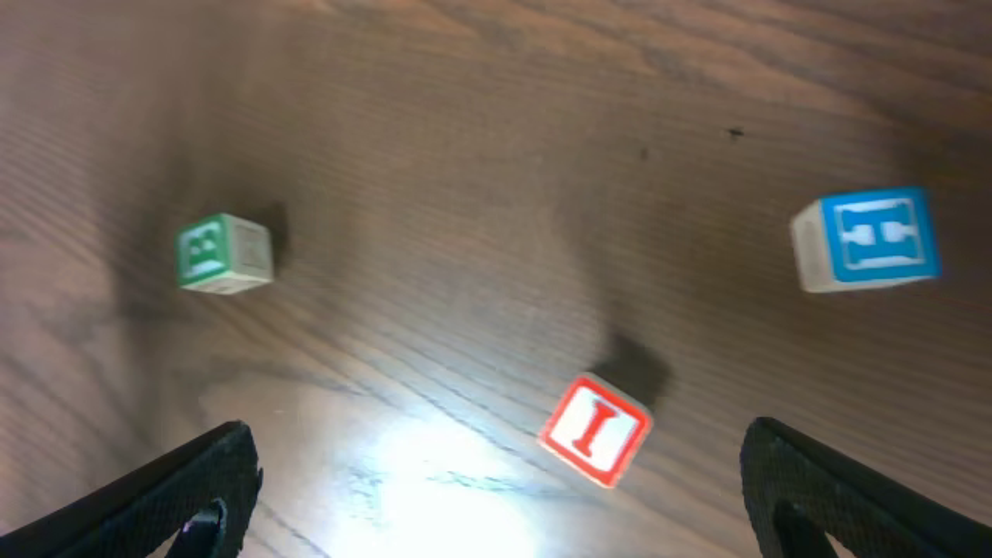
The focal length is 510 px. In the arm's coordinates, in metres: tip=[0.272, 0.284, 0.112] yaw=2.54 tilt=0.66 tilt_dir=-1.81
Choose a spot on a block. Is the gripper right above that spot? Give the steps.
Block: pixel (862, 233)
Going straight down, the gripper lands at: (559, 417)
Error right in the picture ~ 0.103 m
Error up in the picture ~ 0.062 m
Picture right, in the arm's axes = (cos(yaw), sin(yaw)) = (cos(2.54), sin(2.54)) = (-0.824, 0.566)
Picture up, in the arm's axes = (-sin(yaw), cos(yaw)) = (-0.566, -0.824)
Move = error right * picture right + error up * picture up = 0.103 * (-0.824, 0.566) + 0.062 * (-0.566, -0.824) = (-0.120, 0.007) m
Goal = tip + move = (0.272, 0.284) + (-0.120, 0.007) = (0.152, 0.291) m
Distance to move = sqrt((-0.120)**2 + 0.007**2) = 0.120 m
Lined up (within 0.02 m)? 0.120 >= 0.02, so no
